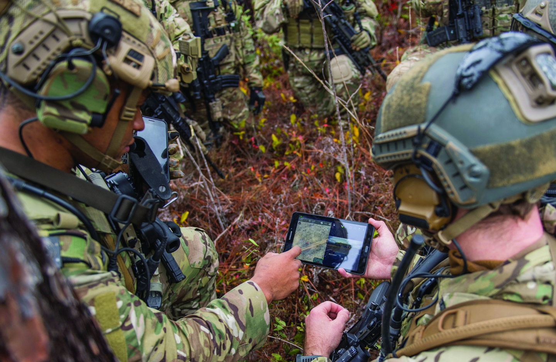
[request] I want to know how far the tactical headset at pixel (x=420, y=198) is from the camera. Answer in a sentence.
[reply] Relative to the camera, the tactical headset at pixel (x=420, y=198) sits at a depth of 58 cm.
[request] what is distance of the headset ear cup at pixel (x=77, y=104) to the camera
Answer in a sentence.
[reply] Looking through the camera, the headset ear cup at pixel (x=77, y=104) is about 59 cm away.
[request] Depth to pixel (x=46, y=24), please. Answer in a sentence.
[reply] From the viewpoint of this photo, pixel (x=46, y=24) is 57 cm away.
[request] If I'm looking through this camera, how far away is pixel (x=127, y=252)? Answer in a sentence.
[reply] Pixel (x=127, y=252) appears at a camera distance of 75 cm.
